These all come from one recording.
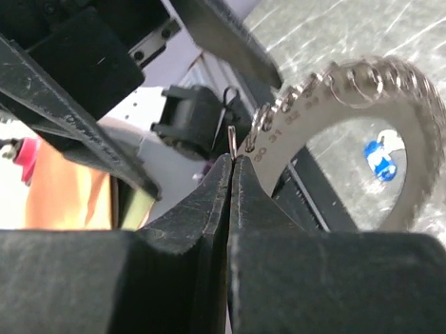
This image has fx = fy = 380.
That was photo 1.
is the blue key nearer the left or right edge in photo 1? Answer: right
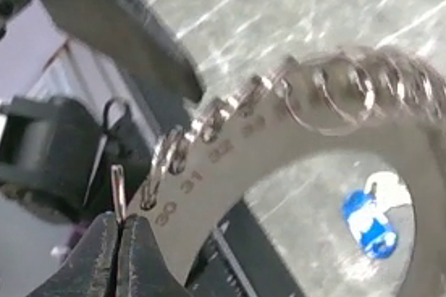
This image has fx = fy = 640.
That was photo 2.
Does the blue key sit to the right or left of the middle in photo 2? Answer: right
